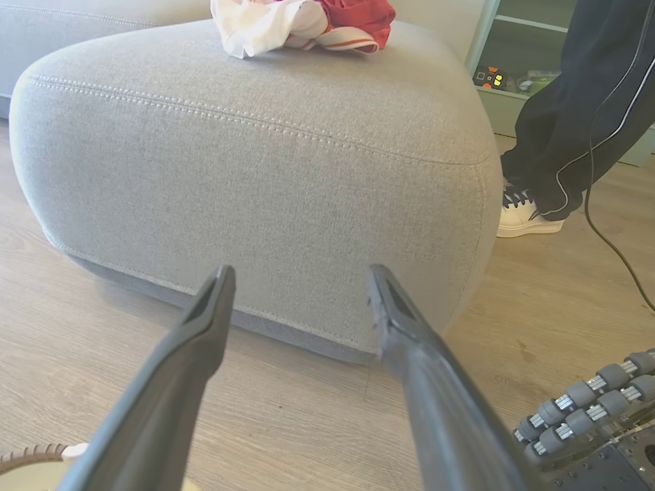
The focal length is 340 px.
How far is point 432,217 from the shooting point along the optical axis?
293mm

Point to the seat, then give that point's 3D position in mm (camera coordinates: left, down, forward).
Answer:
(258,168), at (62, -69, 300)

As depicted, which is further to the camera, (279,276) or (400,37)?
(400,37)

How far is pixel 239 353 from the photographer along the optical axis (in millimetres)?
487

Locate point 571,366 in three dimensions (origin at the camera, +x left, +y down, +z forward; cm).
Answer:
(-40.8, 20.2, 57.8)

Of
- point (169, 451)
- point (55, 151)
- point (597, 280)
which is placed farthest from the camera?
point (597, 280)

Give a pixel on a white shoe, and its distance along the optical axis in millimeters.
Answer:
(525,217), 862 millimeters

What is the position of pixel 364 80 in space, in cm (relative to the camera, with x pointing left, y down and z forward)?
(-3.7, -16.5, 33.7)

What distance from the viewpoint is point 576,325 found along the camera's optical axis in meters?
0.658

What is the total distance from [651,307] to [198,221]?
93.3 centimetres

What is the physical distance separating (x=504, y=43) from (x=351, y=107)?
143.0cm

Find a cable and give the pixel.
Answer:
(632, 271)

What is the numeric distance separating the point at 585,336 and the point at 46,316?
907 mm

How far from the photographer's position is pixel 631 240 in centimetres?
94.0

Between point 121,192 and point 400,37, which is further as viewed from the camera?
point 400,37

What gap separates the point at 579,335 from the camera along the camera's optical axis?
64.0cm

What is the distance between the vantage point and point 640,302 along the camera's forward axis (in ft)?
2.447

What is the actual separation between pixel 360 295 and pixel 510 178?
2.454 feet

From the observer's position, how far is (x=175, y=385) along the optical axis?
6.9 cm

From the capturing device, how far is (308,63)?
354mm
